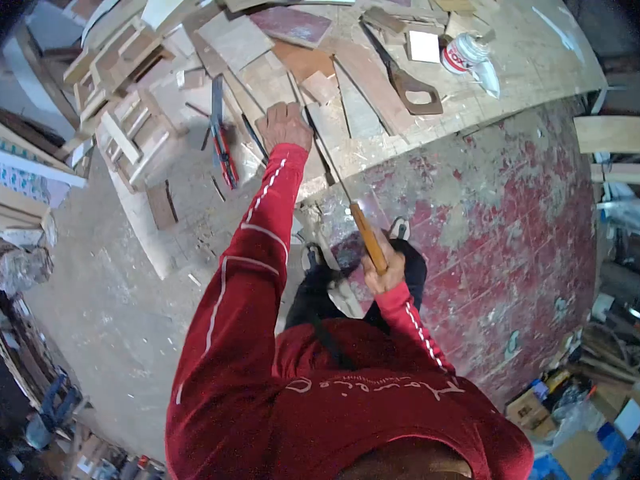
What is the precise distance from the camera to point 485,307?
129.2 centimetres

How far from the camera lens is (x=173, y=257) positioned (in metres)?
0.53

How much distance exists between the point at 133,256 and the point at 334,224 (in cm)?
129.7

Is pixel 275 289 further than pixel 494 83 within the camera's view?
No

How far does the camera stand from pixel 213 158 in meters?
0.48

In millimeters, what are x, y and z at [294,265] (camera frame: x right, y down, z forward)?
(-134, 134, 1300)

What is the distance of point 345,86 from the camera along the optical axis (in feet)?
1.46

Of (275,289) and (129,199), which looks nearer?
(275,289)

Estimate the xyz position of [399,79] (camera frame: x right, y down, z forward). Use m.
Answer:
(0.173, -0.355, 0.436)

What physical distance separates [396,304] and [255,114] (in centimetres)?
46.1

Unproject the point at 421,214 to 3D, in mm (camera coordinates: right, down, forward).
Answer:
(499, -131, 1145)

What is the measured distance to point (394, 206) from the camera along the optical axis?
1133 mm

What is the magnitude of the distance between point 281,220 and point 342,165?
21.7 cm

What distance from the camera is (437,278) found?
47.86 inches

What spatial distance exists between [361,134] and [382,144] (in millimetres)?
51

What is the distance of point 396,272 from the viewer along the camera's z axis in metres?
0.41

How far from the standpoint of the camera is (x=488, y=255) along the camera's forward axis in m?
1.22

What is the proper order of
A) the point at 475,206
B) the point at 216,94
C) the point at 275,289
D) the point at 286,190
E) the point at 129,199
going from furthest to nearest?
1. the point at 475,206
2. the point at 129,199
3. the point at 216,94
4. the point at 286,190
5. the point at 275,289

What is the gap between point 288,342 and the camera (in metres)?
0.51

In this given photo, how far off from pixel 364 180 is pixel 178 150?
2.762 feet

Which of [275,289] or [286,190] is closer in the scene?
[275,289]

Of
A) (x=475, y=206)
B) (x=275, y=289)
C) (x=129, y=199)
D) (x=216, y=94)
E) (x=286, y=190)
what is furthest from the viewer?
(x=475, y=206)

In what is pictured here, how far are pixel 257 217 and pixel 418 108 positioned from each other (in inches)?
16.79
